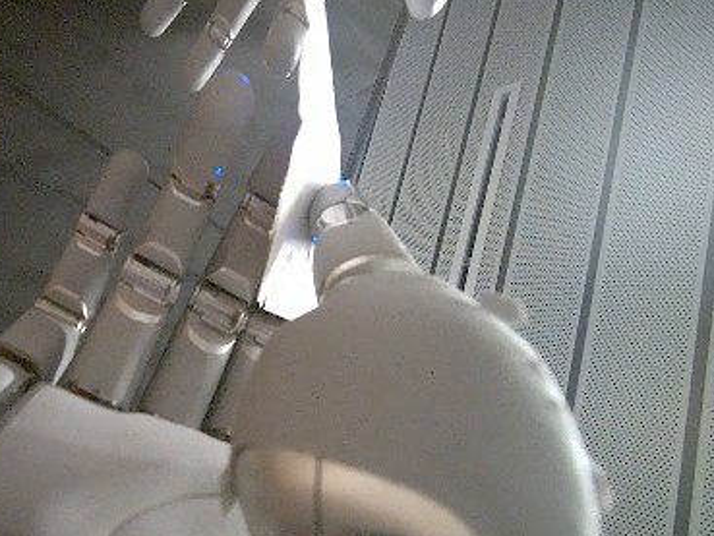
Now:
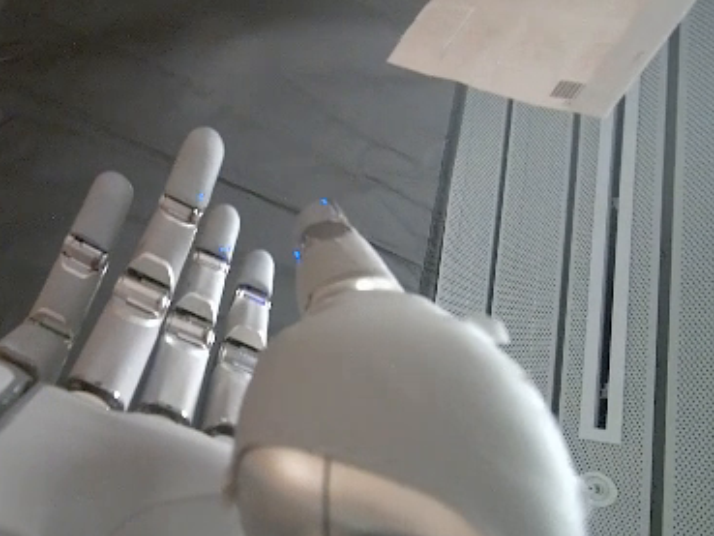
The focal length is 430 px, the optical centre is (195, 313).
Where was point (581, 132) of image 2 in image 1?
[453, 195]
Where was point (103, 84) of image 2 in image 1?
[9, 28]
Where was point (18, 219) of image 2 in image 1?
out of view
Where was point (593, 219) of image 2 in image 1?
[448, 271]
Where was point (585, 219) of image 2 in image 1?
[443, 270]
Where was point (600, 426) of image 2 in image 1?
hidden
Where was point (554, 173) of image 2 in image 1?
[428, 225]
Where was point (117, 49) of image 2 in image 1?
out of view
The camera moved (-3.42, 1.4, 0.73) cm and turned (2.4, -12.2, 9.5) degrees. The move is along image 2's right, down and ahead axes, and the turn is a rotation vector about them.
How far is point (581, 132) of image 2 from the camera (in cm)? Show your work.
Match in image 1: (453, 195)
Lens distortion: small, but non-square pixels can throw off triangulation
Estimated depth ≈ 130.1 cm
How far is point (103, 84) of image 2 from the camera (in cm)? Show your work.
Match in image 1: (9, 28)
Lens distortion: small, but non-square pixels can throw off triangulation
Estimated depth ≈ 54.2 cm
